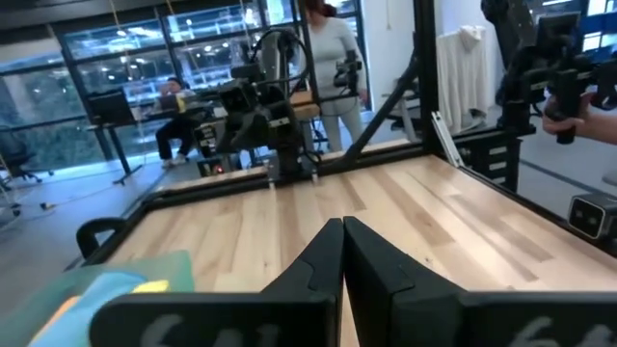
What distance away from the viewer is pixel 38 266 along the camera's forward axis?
201.1cm

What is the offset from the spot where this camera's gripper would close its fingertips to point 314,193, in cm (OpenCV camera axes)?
(-0.2, 1.7, 57.7)

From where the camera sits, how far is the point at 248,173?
2.738 feet

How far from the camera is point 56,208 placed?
3051 millimetres

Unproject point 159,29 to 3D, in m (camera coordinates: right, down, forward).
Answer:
(-1.712, -1.662, 3.489)

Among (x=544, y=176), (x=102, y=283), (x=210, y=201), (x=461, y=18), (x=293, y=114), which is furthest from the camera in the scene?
(x=461, y=18)

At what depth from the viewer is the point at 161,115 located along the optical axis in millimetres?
3198

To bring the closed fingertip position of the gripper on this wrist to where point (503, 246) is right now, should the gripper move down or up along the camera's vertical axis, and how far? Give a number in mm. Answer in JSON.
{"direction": "down", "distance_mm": 75}

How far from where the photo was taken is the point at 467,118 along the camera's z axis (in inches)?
88.57

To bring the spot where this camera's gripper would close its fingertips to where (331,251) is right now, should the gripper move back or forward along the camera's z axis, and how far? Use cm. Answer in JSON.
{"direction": "back", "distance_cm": 3.2}

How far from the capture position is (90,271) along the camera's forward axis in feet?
1.375

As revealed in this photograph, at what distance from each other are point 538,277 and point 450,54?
2.055 meters

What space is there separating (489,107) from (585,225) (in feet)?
6.975

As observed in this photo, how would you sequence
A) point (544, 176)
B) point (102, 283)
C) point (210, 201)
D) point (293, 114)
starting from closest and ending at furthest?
point (102, 283), point (293, 114), point (210, 201), point (544, 176)

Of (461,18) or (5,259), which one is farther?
(461,18)

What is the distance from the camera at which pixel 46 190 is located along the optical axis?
3676mm

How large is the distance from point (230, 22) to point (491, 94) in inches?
111.33

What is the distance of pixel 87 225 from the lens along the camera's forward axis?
60.3 cm

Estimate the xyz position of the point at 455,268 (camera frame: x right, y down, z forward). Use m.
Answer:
(0.182, 0.116, 0.392)

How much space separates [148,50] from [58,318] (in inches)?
153.90

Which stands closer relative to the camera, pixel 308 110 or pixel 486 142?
pixel 486 142

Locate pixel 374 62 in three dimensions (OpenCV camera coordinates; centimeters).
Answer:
(77.4, -140.2, 381.0)

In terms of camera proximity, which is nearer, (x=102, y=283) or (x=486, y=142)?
(x=102, y=283)

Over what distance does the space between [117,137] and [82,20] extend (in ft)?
4.256

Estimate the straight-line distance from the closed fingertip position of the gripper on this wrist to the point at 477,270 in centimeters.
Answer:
34.8

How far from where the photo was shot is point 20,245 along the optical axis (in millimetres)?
2378

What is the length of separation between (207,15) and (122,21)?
0.931 metres
